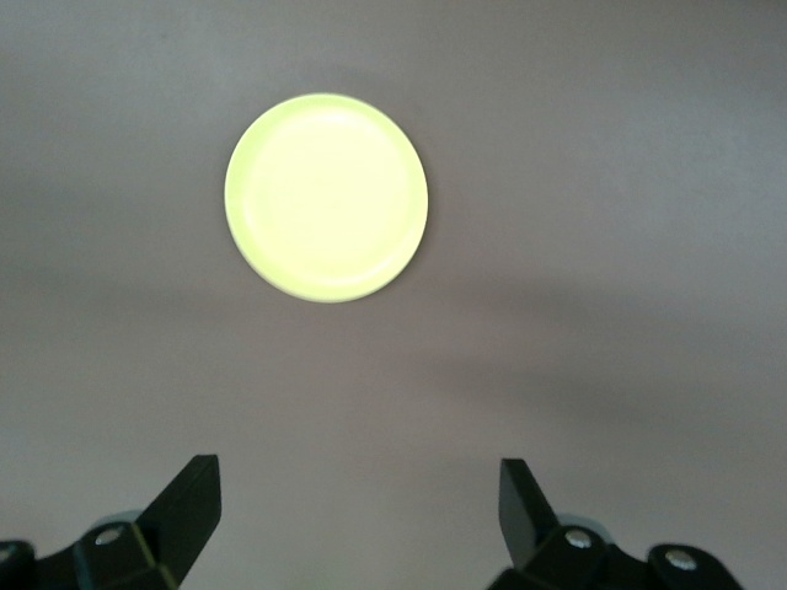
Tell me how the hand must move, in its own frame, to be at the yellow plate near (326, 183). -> 0.050 m left, 0.131 m up and 0.287 m forward to get there.
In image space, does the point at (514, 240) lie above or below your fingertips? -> The point at (514, 240) appears above the fingertips in the frame.
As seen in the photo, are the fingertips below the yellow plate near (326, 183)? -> Yes.
